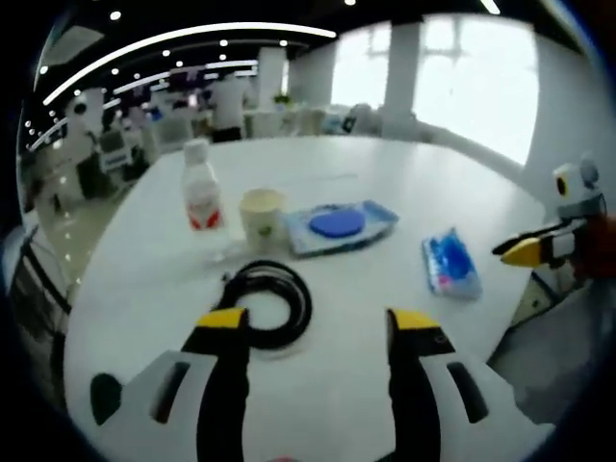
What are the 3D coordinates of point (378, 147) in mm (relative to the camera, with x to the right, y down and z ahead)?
(347, -429, 1029)

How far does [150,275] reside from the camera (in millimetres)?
234

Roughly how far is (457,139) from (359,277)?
2.512 meters

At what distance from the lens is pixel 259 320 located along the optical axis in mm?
212

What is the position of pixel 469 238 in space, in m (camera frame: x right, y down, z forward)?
(0.360, 0.029, 0.380)

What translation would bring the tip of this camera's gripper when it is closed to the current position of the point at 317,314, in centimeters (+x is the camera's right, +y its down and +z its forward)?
(0.5, 5.4, 10.3)

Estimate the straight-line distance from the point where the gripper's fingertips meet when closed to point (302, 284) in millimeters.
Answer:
112

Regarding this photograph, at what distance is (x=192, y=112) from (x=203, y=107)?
808 millimetres

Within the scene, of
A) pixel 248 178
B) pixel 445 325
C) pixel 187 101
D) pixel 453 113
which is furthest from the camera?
pixel 187 101

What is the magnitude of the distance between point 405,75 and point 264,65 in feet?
12.382

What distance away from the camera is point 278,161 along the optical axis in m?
0.675

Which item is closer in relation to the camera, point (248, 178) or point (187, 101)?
point (248, 178)

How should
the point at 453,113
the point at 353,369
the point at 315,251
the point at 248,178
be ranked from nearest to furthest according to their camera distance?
the point at 353,369 < the point at 315,251 < the point at 248,178 < the point at 453,113

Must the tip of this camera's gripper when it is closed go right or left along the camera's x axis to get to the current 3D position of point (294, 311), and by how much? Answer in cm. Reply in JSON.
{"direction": "left", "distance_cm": 2.2}

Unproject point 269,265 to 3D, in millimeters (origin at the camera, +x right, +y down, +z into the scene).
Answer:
(-59, 49, 250)

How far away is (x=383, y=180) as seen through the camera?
0.605 metres

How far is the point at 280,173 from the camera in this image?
57.7 centimetres

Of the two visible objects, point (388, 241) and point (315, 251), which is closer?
point (315, 251)

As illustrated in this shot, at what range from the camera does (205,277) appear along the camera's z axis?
0.253 meters

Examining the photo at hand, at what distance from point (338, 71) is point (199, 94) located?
2894 mm

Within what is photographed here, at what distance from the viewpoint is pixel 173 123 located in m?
1.564

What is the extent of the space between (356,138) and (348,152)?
43.5 cm

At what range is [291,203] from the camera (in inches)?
17.30

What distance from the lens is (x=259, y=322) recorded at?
8.27 inches

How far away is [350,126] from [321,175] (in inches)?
81.19

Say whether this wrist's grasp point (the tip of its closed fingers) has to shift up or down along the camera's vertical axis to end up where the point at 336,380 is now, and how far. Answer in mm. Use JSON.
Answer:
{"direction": "down", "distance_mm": 103}

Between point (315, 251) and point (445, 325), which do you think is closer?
point (445, 325)
